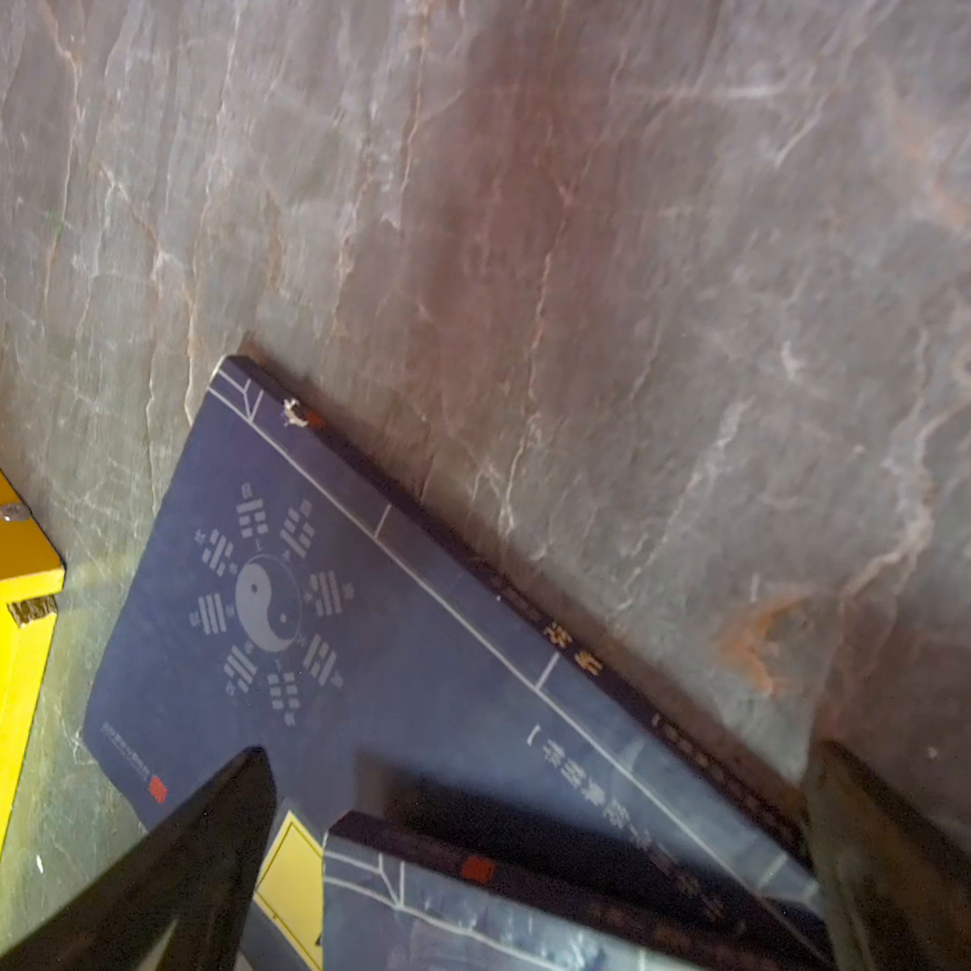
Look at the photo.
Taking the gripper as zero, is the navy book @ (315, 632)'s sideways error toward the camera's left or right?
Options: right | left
left
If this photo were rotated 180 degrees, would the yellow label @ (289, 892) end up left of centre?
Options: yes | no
no
